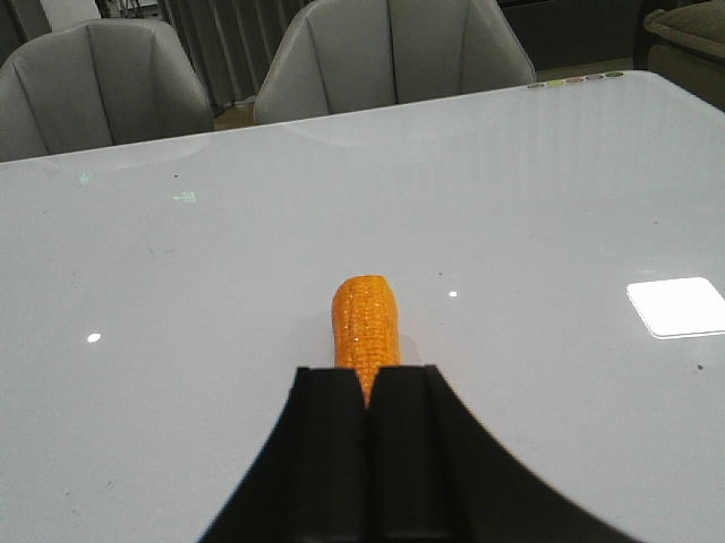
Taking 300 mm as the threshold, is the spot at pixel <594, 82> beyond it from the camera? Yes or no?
yes
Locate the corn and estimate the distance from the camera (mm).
<366, 324>, 335 mm
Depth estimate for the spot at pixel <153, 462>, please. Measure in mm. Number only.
328
